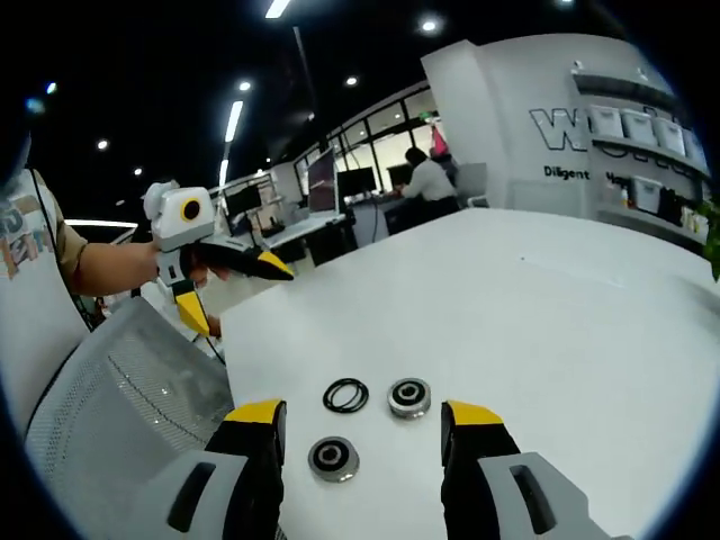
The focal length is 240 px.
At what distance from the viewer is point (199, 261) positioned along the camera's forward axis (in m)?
0.249

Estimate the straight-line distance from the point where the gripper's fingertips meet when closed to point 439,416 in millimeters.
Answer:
112

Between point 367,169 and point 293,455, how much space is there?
283.4cm

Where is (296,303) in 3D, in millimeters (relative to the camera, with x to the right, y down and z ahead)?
(-141, 36, 492)

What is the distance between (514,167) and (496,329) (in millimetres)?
2271

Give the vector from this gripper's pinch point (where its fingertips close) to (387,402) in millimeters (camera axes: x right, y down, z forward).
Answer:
(21, 57, 99)

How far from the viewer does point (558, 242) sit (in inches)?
19.10

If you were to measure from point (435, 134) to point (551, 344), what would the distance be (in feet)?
8.466

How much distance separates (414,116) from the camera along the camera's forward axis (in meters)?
2.732

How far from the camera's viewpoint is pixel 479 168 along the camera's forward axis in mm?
1947

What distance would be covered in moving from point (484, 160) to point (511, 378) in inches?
94.24

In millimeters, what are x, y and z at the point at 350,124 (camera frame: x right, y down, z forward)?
(-222, -2882, 3542)

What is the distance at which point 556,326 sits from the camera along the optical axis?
241 millimetres

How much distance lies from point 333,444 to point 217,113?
3.498 meters

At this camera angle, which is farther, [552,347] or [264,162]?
[264,162]

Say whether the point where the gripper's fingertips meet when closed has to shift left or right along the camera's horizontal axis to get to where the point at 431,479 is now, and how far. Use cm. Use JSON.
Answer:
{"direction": "right", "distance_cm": 5.0}

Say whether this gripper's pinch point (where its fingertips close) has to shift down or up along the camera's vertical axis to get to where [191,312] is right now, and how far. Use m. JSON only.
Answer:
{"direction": "up", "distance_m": 0.039}

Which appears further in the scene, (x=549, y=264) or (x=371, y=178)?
(x=371, y=178)

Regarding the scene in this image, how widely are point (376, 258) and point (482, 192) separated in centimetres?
197.3

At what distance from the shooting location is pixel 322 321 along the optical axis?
1.316 feet

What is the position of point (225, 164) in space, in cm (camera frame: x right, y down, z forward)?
(-256.0, -226.4, 349.6)

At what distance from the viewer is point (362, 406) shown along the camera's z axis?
22.4cm

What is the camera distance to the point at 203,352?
313 mm

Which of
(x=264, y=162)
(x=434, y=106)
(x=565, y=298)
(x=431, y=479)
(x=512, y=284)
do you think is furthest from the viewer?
(x=264, y=162)

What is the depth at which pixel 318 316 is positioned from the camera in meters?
0.419

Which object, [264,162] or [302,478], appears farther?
[264,162]

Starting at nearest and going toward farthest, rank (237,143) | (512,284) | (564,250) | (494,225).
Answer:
(512,284)
(564,250)
(494,225)
(237,143)
